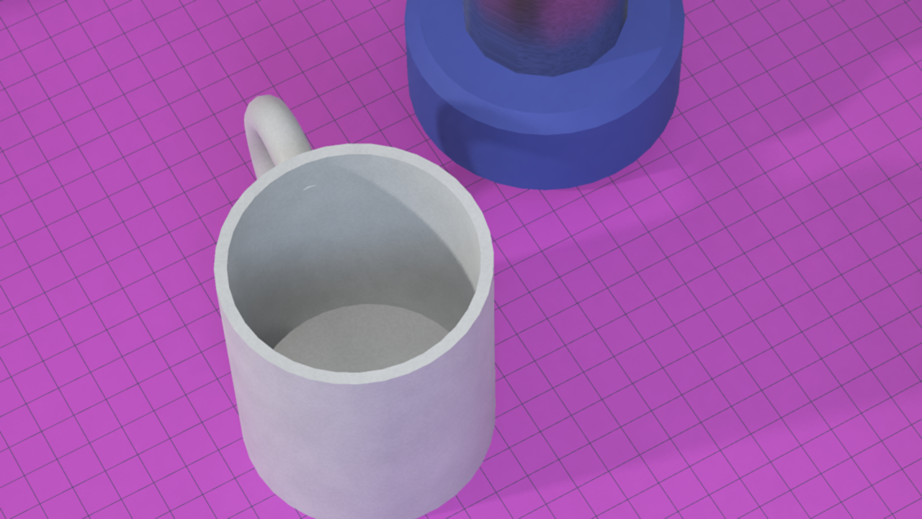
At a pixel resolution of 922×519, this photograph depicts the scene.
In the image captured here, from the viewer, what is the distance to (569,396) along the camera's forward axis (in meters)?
0.730

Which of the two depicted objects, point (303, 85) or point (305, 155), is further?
point (303, 85)

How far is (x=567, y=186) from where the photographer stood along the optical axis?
75.7cm

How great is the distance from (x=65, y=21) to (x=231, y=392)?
129 millimetres

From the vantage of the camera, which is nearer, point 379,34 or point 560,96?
point 560,96

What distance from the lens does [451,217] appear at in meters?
0.684

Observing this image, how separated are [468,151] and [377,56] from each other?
1.97 inches

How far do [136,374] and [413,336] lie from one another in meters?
0.073

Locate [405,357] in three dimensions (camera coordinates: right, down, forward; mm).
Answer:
(-14, 25, 732)

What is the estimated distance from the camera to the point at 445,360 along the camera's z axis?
25.73 inches

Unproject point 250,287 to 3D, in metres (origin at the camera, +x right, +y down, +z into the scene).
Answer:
(-0.052, 0.007, 0.697)

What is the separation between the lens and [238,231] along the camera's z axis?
672mm

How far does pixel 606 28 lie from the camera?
28.86 inches

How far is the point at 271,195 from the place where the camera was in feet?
2.229

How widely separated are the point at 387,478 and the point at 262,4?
0.168 meters

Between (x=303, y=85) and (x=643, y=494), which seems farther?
(x=303, y=85)

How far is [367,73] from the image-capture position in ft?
2.569
